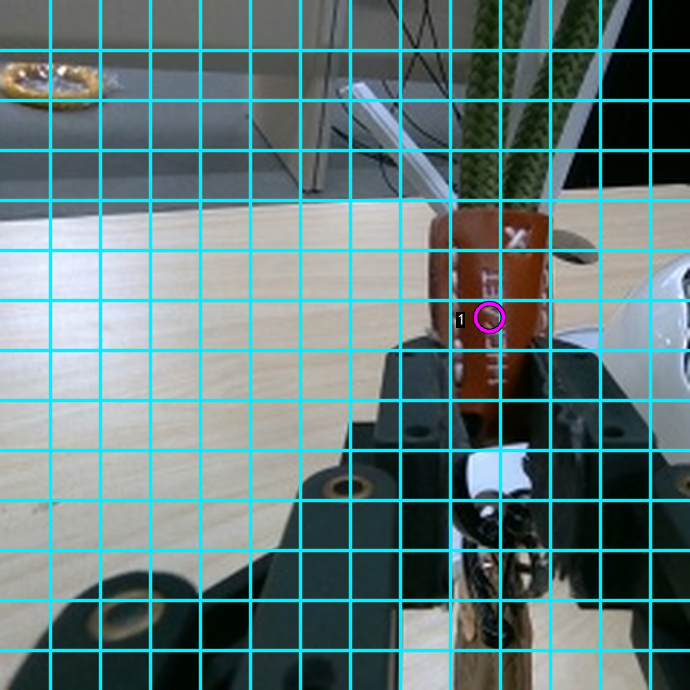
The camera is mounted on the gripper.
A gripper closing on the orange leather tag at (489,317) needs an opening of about 2.1 cm.
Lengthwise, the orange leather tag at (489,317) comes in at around 3.6 cm.
